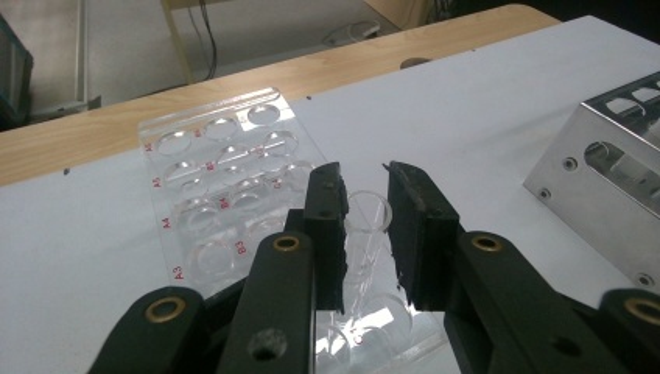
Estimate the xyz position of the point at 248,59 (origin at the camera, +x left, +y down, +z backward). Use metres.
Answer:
(0.404, -0.629, -1.670)

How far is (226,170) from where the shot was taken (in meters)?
0.153

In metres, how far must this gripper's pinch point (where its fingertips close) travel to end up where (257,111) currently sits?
0.098

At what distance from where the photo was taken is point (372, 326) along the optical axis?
0.319 ft

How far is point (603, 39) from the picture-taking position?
15.30 inches

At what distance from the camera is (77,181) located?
0.243 metres

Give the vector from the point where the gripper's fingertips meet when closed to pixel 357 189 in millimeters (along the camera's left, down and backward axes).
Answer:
(-10, -6, -128)

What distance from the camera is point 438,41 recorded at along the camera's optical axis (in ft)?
1.394

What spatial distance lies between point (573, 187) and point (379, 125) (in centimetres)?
14.5

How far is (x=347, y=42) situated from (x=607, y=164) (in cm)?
174.4

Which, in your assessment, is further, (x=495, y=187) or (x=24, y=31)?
(x=24, y=31)

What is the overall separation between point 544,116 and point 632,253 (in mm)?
146

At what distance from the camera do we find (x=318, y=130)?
11.09 inches

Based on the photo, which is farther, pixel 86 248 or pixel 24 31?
pixel 24 31

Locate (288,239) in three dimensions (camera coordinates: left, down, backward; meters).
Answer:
(0.009, 0.011, -0.073)

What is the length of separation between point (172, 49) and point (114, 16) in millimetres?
593

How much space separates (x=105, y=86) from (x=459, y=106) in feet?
5.535

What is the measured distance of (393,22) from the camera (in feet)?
6.193

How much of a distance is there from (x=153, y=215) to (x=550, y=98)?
0.353 metres

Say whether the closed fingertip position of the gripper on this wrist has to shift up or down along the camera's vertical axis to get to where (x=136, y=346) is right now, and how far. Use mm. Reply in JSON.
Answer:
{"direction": "down", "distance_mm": 16}

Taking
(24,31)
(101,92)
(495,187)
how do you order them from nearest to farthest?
1. (495,187)
2. (101,92)
3. (24,31)

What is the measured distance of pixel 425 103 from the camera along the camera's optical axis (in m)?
0.307

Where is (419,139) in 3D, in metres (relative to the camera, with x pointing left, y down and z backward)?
(-0.073, -0.039, -0.277)

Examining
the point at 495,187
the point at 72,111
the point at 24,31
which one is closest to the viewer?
the point at 495,187

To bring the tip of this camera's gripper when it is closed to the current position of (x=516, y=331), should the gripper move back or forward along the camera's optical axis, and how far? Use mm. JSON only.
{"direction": "back", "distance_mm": 64}

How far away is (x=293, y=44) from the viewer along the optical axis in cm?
177.4

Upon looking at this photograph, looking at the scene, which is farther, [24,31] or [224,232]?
[24,31]
